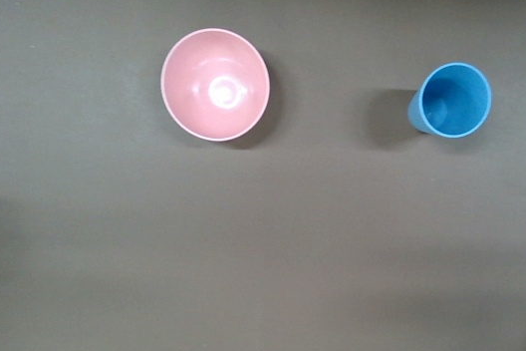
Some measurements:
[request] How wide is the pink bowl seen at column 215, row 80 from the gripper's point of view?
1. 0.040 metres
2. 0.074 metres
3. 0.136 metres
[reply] 3
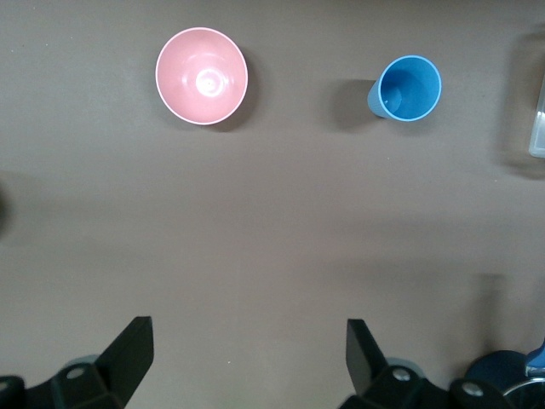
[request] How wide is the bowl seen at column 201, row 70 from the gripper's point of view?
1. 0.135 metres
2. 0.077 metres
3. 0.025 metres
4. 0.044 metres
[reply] 1
